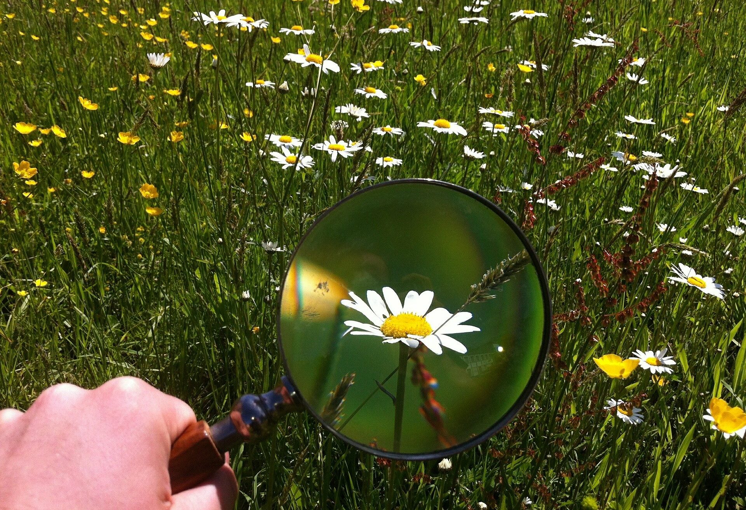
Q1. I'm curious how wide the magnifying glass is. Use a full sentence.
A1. Edge to edge, the magnifying glass spans 9.8 centimetres.

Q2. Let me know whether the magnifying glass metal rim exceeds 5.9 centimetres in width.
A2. yes

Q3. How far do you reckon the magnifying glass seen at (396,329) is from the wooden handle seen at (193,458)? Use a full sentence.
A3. In the real scene, the magnifying glass seen at (396,329) and the wooden handle seen at (193,458) are separated by 8.2 centimetres, point to point.

